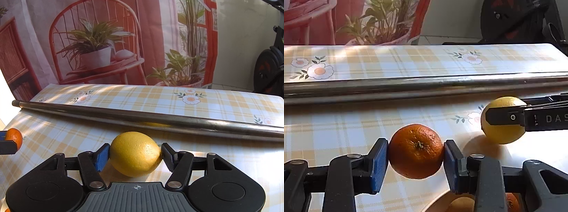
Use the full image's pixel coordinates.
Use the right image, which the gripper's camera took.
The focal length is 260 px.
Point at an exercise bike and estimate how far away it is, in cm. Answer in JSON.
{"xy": [523, 6], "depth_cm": 114.4}
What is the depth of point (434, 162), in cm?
13.3
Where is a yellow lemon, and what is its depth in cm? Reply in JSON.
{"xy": [502, 137], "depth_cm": 27.0}
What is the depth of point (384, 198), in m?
0.218
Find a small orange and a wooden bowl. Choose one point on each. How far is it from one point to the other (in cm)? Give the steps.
Small orange: pixel (416, 147), depth ~ 13.3 cm
Wooden bowl: pixel (437, 207), depth ~ 19.4 cm
Offset in the image plane ~ 7.0 cm
Depth offset = 19.4 - 13.3 = 6.1 cm
Distance = sqrt(offset in the image plane**2 + depth offset**2) = sqrt(7.0**2 + 6.1**2) = 9.3 cm
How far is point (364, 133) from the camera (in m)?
0.274
